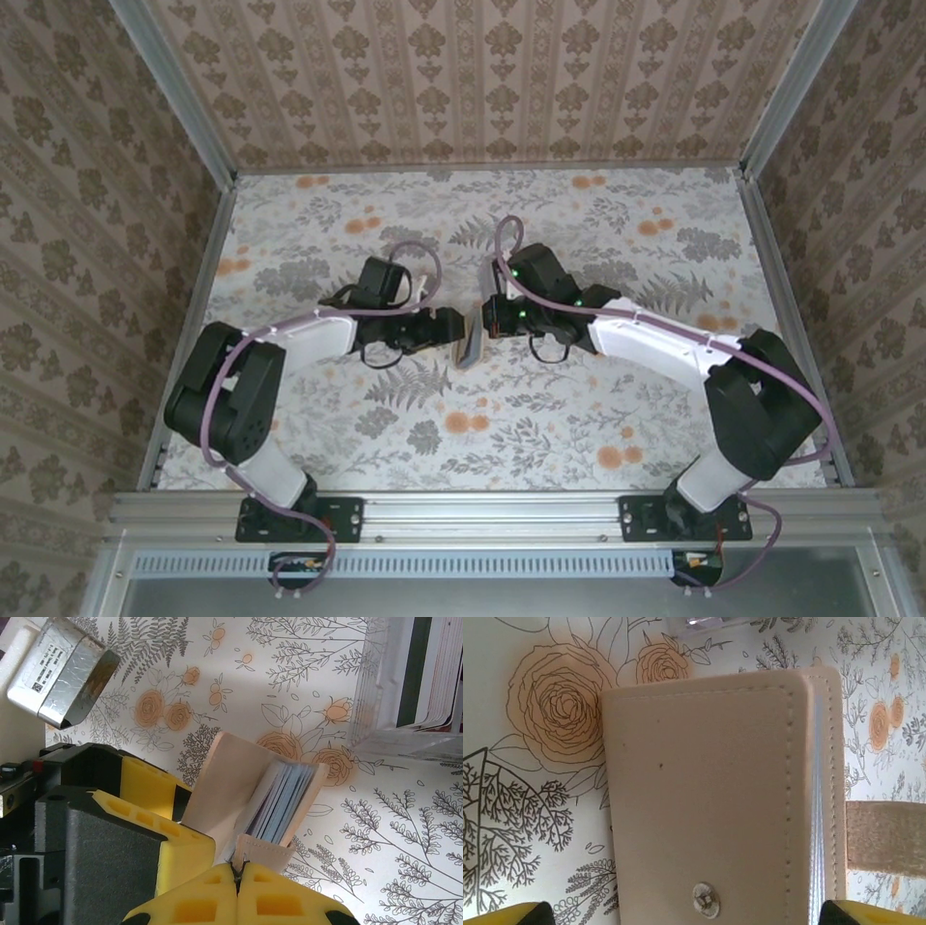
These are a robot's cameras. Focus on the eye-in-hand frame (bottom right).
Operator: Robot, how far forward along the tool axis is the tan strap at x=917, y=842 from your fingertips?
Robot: 1.5 centimetres from the fingertips.
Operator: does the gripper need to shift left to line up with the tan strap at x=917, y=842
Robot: no
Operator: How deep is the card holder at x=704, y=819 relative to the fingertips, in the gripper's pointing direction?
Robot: Still 1.3 centimetres.
